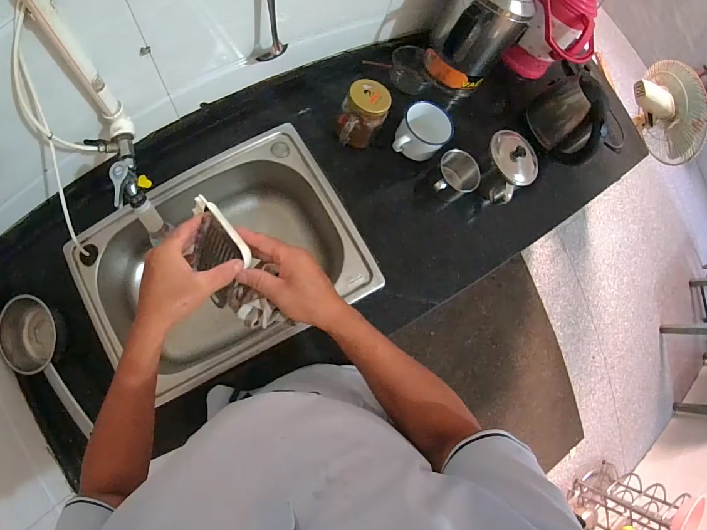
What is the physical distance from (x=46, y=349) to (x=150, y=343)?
402mm

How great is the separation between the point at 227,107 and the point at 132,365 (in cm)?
50.7

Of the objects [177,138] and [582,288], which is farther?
[582,288]

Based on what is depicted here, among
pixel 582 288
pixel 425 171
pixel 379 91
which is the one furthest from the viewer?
pixel 582 288

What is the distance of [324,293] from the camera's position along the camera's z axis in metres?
0.424

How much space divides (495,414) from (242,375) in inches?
45.03

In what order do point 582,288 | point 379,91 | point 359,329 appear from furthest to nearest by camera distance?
point 582,288 → point 379,91 → point 359,329

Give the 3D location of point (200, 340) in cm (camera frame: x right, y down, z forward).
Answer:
(-32.4, 15.9, 75.9)

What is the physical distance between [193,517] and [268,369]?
0.482 meters

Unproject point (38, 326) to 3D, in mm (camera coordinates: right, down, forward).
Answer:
(-581, 105, 532)

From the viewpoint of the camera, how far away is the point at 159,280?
1.192 feet

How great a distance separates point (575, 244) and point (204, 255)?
1.655 meters

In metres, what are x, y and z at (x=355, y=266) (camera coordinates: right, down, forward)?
(0.003, 0.003, 0.687)

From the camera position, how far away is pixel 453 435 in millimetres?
400

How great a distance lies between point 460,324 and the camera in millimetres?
1405

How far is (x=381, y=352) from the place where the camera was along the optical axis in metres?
0.415

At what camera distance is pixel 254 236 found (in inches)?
17.16

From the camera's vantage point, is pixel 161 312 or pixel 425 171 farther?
pixel 425 171

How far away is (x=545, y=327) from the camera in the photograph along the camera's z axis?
1497 mm

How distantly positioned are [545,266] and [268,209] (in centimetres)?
127.8

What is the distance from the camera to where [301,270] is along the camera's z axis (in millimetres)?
416

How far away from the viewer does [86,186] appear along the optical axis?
0.585 meters

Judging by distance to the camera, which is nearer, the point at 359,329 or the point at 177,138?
the point at 359,329
